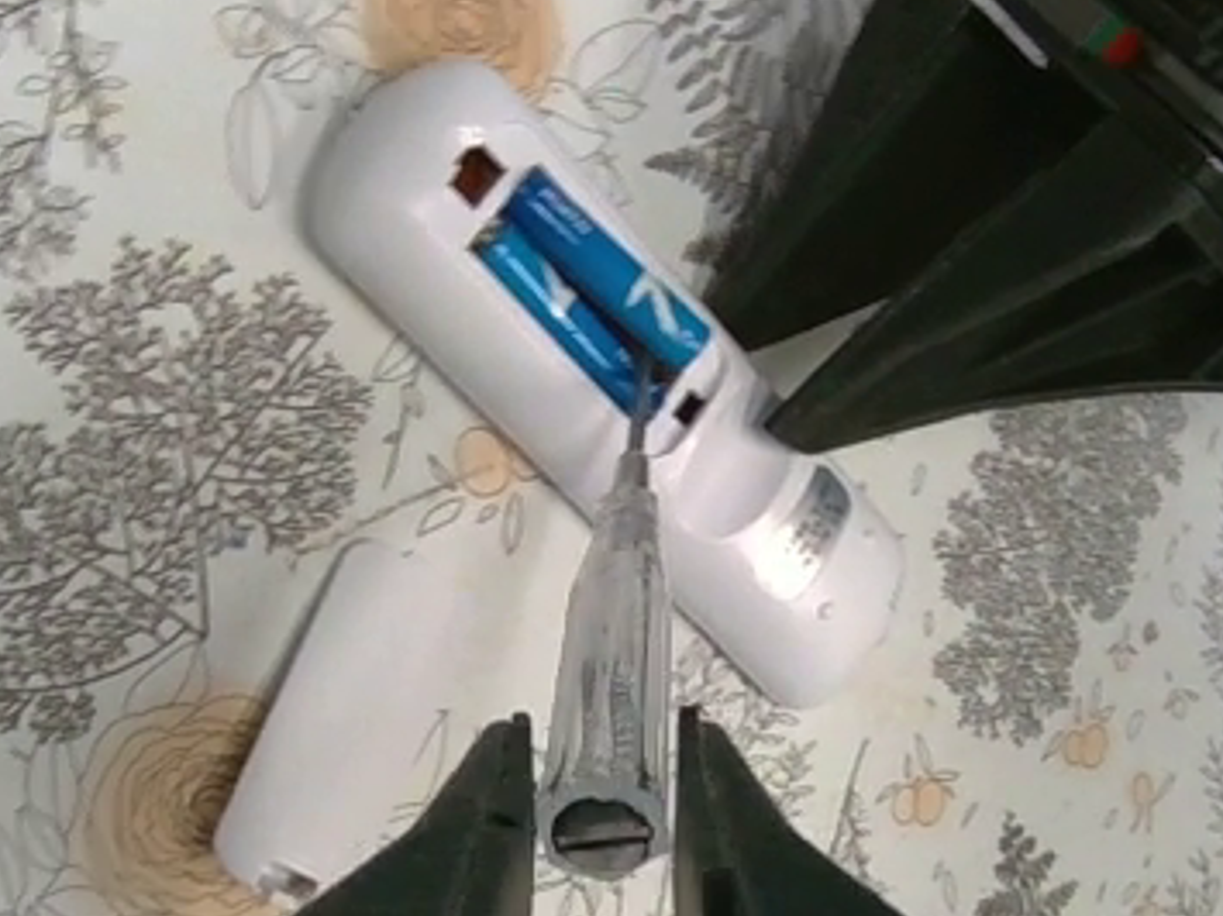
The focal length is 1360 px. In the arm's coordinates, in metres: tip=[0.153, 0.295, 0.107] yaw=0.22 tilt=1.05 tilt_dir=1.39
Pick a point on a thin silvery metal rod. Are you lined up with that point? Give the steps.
Thin silvery metal rod: pixel (614, 642)
Spot straight below the gripper: (608, 753)
Error right in the picture ≈ 0.003 m
Error up in the picture ≈ 0.013 m
Picture right, in the arm's axes = (cos(yaw), sin(yaw)) = (cos(0.22), sin(0.22)) = (0.976, 0.218)
Picture up, in the arm's axes = (-sin(yaw), cos(yaw)) = (-0.218, 0.976)
Move = error right × picture right + error up × picture up = 0.003 × (0.976, 0.218) + 0.013 × (-0.218, 0.976) = (0.000, 0.013) m
Goal = tip + move = (0.153, 0.295) + (0.000, 0.013) = (0.153, 0.308) m
Distance to move = √(0.000² + 0.013²) = 0.013 m
Lined up (within 0.02 m)? 0.013 < 0.02, so yes
